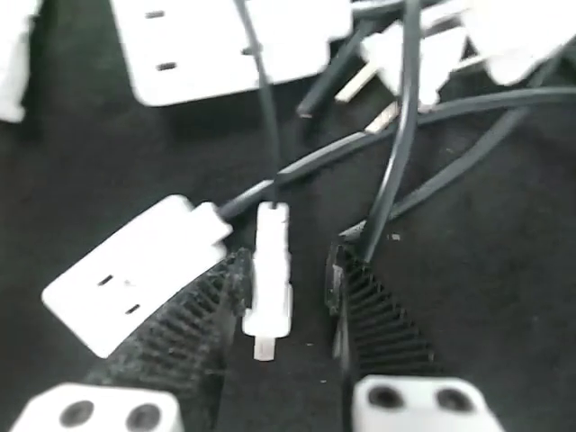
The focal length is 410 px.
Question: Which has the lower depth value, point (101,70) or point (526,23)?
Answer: Point (526,23)

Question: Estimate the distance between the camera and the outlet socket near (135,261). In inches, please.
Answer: About 4.6 inches

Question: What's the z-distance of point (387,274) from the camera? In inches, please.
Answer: About 5.3 inches

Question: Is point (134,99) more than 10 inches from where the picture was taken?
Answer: No

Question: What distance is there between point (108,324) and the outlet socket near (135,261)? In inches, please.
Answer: About 0.9 inches

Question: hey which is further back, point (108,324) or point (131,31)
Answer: Point (108,324)

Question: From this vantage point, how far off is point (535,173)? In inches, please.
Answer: About 5.0 inches

